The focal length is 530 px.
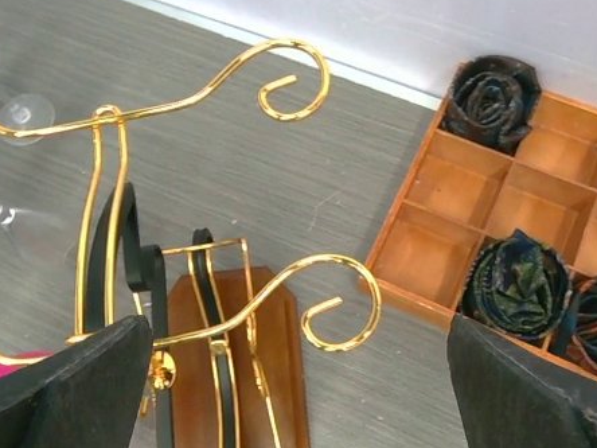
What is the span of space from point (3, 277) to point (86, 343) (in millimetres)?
514

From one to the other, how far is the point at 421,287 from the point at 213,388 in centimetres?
22.3

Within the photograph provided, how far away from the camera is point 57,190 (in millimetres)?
592

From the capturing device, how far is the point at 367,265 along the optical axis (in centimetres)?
48.7

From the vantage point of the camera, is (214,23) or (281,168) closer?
(281,168)

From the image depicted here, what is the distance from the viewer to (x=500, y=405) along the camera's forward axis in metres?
0.106

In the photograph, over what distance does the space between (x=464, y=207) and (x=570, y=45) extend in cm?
17.4

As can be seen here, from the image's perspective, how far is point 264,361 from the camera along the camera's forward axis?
49.4 centimetres

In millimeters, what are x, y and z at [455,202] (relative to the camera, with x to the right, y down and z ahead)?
(162, -22, 548)

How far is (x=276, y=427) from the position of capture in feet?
1.536

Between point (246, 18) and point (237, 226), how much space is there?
0.874 feet

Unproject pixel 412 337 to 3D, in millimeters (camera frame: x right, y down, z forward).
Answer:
(110, 109, 503)

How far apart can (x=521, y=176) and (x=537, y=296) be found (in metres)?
0.130

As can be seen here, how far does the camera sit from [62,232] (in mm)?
572

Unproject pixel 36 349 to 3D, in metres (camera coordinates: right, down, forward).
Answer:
(-0.263, 0.126, 0.523)

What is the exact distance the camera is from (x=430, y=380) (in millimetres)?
486

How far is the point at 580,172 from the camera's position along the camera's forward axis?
549 millimetres

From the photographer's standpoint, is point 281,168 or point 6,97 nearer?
point 281,168

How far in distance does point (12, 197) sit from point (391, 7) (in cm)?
45.4

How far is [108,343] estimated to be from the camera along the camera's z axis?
0.385 feet

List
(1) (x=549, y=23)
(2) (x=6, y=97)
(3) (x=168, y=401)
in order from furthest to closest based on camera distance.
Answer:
1. (2) (x=6, y=97)
2. (1) (x=549, y=23)
3. (3) (x=168, y=401)

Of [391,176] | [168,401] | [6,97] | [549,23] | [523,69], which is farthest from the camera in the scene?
[6,97]

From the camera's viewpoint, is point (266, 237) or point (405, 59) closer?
point (266, 237)
